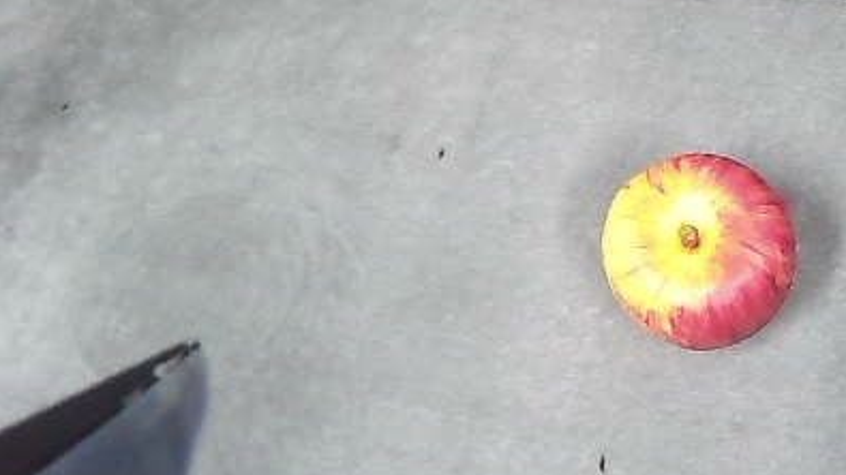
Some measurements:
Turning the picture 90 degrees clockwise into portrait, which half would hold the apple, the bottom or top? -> bottom
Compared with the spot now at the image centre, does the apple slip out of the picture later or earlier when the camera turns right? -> later
